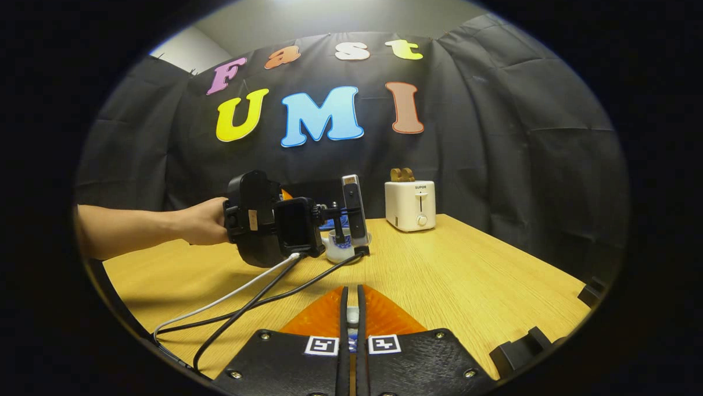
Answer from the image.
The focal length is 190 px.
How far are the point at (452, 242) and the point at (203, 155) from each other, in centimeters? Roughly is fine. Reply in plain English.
113 cm

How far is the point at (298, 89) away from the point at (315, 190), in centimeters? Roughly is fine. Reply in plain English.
Roughly 56 cm in a straight line.

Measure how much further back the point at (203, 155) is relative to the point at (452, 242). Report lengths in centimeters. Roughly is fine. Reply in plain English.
Around 30 cm, I think.

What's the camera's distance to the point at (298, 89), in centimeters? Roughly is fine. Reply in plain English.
Close to 71 cm.

